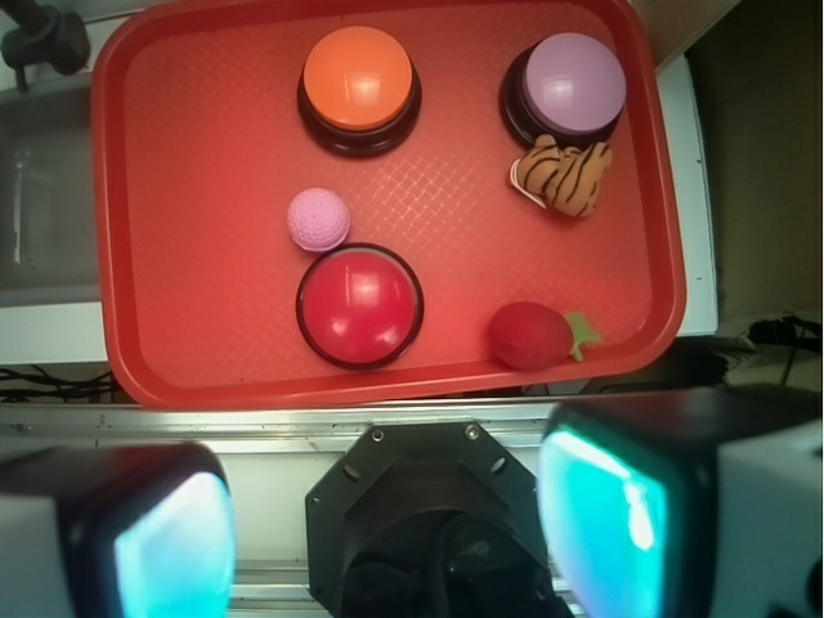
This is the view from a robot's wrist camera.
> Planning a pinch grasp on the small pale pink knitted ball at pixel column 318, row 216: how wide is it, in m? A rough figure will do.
Around 0.04 meters, I'd say.
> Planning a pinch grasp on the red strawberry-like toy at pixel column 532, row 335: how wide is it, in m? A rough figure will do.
Around 0.04 meters, I'd say.
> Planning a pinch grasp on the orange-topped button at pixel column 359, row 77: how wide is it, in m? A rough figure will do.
Around 0.07 meters, I'd say.
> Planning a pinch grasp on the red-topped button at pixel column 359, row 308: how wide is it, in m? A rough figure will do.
Around 0.08 meters, I'd say.
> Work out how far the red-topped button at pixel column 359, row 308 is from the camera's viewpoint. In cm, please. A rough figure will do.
Roughly 28 centimeters from the viewpoint.
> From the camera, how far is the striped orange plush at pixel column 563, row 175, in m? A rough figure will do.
0.28 meters from the camera.
